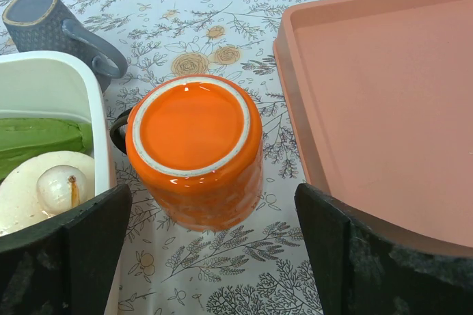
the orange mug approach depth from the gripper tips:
3 centimeters
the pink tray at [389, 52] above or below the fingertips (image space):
above
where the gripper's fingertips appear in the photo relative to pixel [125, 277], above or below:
above
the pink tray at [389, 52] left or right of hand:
right
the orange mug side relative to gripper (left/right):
left
